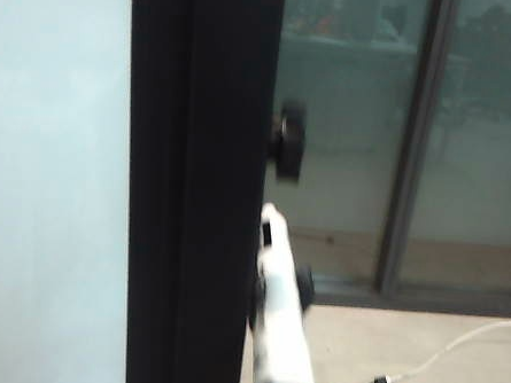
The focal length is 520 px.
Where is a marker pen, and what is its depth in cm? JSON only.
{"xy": [280, 350], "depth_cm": 13.2}
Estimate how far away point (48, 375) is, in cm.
17.4
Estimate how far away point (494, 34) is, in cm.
149.2
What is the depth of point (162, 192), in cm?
14.2
